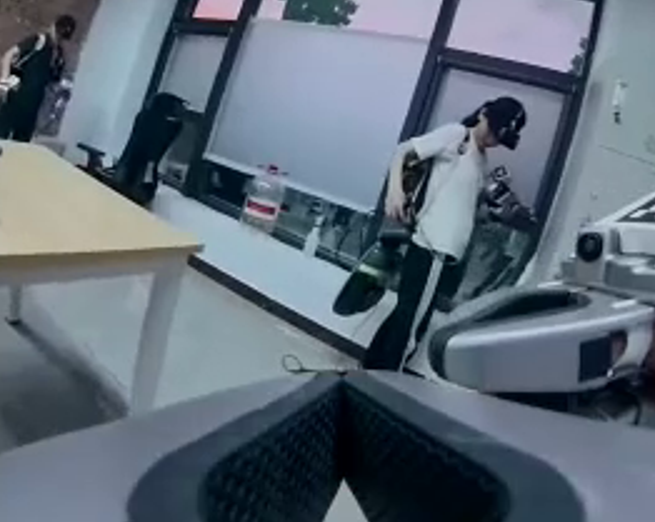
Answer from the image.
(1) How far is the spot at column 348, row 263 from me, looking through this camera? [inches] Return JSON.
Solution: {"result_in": 102.3}
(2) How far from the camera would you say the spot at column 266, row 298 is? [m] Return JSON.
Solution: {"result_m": 2.588}
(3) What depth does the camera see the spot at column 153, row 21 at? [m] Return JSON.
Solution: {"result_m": 2.981}
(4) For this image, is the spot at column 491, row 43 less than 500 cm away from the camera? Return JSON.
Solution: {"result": true}
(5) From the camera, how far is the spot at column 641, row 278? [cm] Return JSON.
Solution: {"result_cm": 15.4}
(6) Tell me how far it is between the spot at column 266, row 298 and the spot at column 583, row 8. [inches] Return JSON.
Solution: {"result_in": 112.1}
